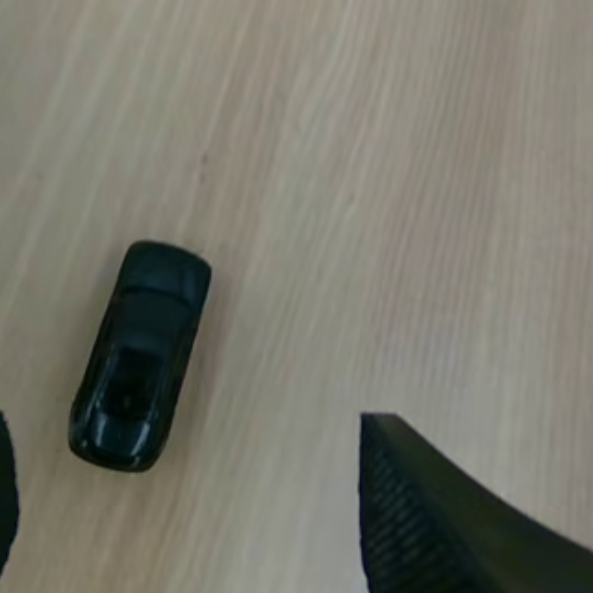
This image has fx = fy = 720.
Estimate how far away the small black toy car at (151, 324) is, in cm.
20.7
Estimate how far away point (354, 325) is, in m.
0.239
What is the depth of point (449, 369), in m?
0.242
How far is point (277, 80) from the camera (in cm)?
25.9
